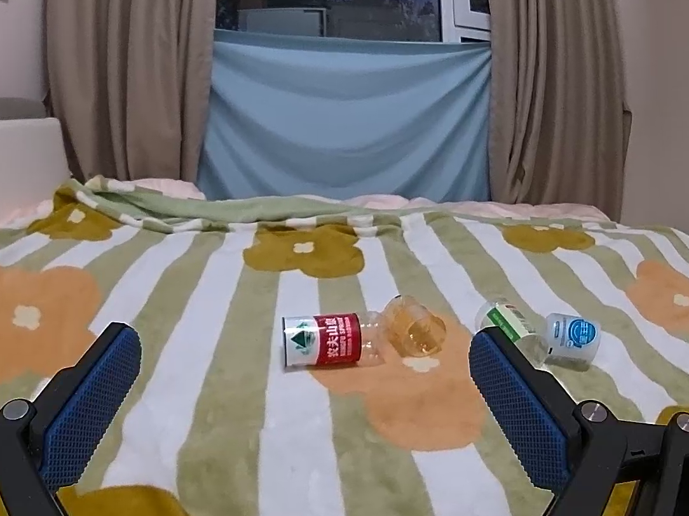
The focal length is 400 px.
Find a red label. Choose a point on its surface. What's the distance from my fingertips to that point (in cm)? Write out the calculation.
Where the fingertips would meet: pixel (308, 320), depth ≈ 13.1 cm
Red label: pixel (337, 329), depth ≈ 44.1 cm
Ahead = object depth - fingertip depth = 44.1 - 13.1 = 31.0 cm
Right of the fingertips ≈ 3.3 cm
Down from the fingertips ≈ 9.3 cm
Straight-line distance = √(ahead² + right² + down²) = √(31.0² + 3.3² + 9.3²) = 32.5 cm
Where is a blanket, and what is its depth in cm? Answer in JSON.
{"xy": [259, 503], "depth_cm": 24.7}
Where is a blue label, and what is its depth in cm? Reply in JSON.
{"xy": [580, 331], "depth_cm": 38.9}
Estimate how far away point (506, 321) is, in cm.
41.5
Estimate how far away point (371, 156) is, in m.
1.389
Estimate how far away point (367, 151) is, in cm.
138.3
